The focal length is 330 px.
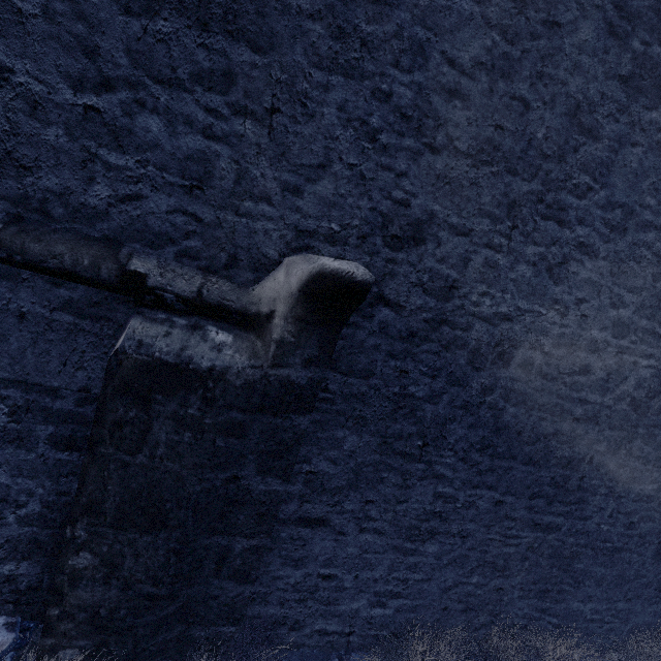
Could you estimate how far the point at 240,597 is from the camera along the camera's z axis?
7.88 feet

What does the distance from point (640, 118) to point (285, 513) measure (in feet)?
13.7

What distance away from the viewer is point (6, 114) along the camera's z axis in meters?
1.65

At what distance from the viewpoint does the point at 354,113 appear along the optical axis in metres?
2.09

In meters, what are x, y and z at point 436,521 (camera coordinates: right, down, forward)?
(0.96, 1.73, 3.00)

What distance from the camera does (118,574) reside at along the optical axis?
2074 millimetres

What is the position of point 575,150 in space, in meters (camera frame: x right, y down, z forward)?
(1.87, -1.37, 2.52)

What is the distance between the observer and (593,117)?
2.50 metres

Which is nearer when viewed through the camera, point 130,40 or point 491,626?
point 130,40

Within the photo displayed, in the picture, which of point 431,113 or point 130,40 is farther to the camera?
point 431,113

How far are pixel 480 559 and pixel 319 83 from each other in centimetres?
423

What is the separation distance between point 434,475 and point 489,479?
1.93 feet

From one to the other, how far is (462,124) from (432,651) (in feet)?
14.4

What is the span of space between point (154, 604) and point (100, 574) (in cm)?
41

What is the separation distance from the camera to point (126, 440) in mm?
1920

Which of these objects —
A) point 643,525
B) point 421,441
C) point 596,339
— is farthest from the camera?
point 643,525

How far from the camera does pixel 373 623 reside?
10.0 ft

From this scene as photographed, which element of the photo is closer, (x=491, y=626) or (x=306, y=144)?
(x=306, y=144)

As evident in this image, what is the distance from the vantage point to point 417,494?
288cm

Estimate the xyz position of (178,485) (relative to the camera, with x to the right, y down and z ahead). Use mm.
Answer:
(-938, 957, 2035)

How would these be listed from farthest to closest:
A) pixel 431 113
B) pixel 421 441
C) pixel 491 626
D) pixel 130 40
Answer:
pixel 491 626, pixel 421 441, pixel 431 113, pixel 130 40

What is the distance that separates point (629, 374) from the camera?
3.17m

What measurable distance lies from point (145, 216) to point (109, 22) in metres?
0.95
